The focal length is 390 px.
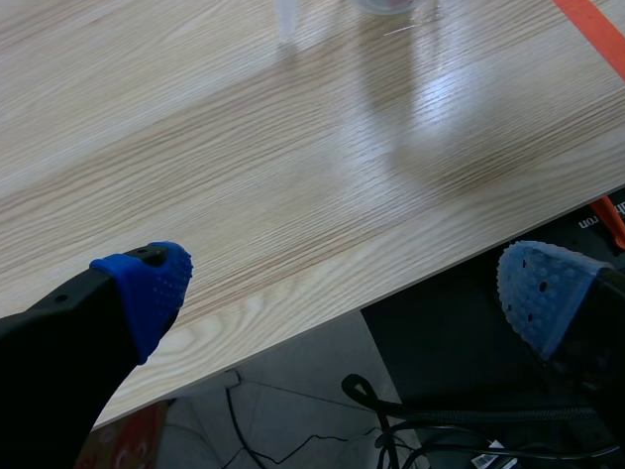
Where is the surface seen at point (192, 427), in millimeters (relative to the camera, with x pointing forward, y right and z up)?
(928, -290, -468)

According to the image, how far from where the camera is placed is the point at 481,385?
16.51 inches

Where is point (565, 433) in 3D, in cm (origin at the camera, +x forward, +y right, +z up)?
(38.0, 25.3, -19.9)

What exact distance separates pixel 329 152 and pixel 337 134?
1.5 cm

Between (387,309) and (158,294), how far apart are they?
0.40 meters

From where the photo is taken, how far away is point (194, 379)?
251 millimetres

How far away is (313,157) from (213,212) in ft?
0.27

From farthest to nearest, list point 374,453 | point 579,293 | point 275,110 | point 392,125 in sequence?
1. point 374,453
2. point 275,110
3. point 392,125
4. point 579,293

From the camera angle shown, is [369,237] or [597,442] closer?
[369,237]

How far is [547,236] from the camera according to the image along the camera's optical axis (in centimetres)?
44.6

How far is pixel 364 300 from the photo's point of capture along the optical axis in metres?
0.24

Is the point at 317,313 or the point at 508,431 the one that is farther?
the point at 508,431

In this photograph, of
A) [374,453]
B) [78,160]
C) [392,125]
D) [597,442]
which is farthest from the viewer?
[374,453]

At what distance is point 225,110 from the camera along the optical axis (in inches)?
12.16

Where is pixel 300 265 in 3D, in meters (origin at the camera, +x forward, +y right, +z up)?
(0.260, -0.008, -0.021)

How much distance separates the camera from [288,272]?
260 mm

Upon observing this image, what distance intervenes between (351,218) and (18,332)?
0.22 metres

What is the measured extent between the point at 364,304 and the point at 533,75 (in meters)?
0.20

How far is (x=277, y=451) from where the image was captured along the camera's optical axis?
2.876 ft

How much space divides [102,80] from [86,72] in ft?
0.07

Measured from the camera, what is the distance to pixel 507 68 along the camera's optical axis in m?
0.27

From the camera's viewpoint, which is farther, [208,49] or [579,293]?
[208,49]

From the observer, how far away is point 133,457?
2.683ft
